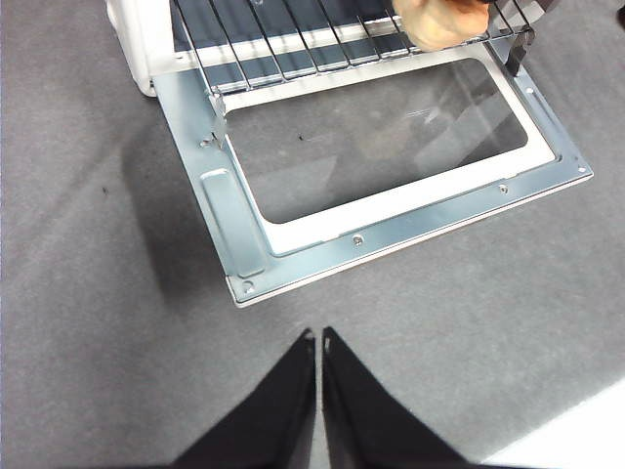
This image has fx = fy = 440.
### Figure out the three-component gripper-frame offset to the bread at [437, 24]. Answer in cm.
right 7.3 cm; up 9.7 cm; forward 19.3 cm

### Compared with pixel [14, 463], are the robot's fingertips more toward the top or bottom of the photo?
top

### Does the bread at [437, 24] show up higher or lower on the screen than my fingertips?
higher

